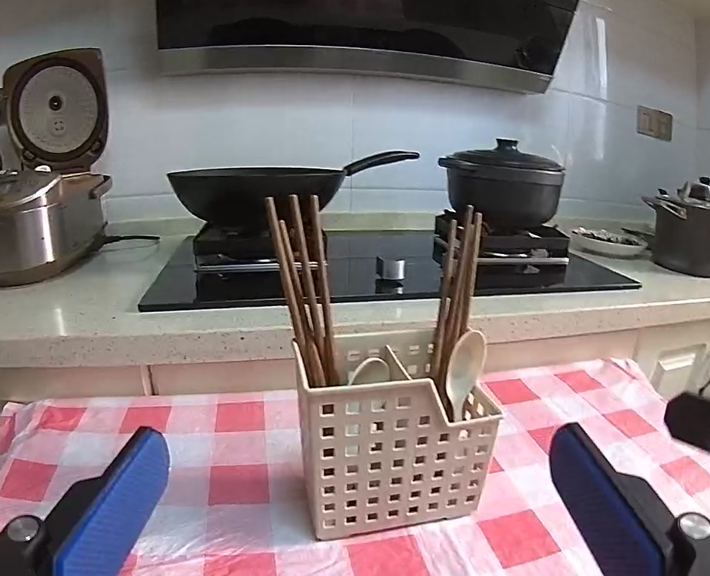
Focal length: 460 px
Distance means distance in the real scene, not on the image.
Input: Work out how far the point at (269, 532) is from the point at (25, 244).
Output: 0.614 metres.
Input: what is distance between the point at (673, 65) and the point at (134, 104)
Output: 1.628 metres.
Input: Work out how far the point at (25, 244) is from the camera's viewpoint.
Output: 0.622 metres.
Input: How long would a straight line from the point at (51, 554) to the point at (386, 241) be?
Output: 0.911 metres.
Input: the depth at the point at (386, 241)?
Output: 0.953 metres.
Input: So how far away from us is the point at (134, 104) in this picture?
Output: 0.932 metres.
